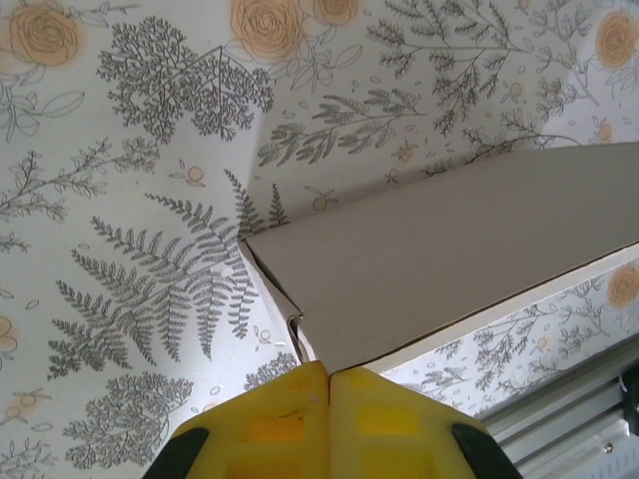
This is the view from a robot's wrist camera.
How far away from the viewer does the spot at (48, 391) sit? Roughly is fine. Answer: Its depth is about 208 mm.
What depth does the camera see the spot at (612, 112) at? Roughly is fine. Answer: It's 299 mm away.
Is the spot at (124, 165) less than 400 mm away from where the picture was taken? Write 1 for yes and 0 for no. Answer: 1
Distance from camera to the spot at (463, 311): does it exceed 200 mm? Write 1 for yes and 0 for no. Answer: 0
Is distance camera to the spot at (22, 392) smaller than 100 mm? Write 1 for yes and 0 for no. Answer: 0
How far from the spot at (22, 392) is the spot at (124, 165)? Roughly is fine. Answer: They're about 132 mm apart.
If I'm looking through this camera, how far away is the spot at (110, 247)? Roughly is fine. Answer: Close to 204 mm.
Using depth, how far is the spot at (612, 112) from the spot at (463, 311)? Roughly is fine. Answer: Roughly 294 mm in a straight line.
